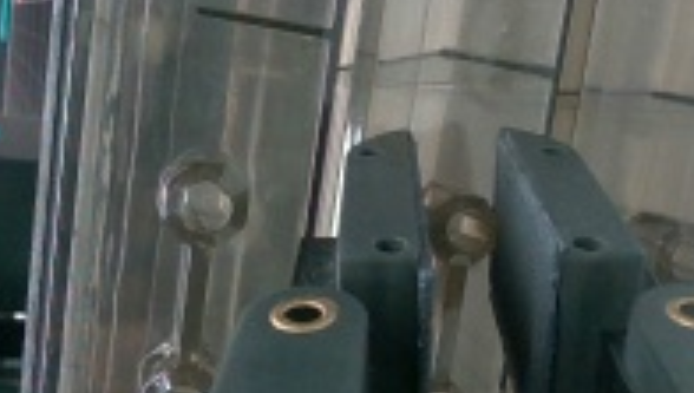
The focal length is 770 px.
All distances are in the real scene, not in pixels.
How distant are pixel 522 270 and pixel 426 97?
0.027 meters

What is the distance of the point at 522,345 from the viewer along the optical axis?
0.285 ft

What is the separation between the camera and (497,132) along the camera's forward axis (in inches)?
4.00

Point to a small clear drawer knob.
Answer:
[465,231]

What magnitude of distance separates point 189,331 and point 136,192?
0.019m

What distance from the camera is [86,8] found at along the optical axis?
0.311ft

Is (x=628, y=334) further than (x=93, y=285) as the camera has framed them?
No

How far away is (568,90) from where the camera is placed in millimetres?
112

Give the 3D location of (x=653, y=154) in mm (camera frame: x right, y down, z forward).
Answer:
(47, -7, 115)

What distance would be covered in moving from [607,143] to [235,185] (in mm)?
55

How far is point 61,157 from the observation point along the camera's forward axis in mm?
97

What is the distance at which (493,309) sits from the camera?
0.324 feet

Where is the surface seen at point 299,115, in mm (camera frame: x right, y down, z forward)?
(-6, -11, 103)

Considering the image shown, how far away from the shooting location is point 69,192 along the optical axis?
97 mm

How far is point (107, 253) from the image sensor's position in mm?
99

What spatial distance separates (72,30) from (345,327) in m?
0.052

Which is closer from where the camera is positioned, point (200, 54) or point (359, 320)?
point (359, 320)

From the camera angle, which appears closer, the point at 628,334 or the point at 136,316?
the point at 628,334
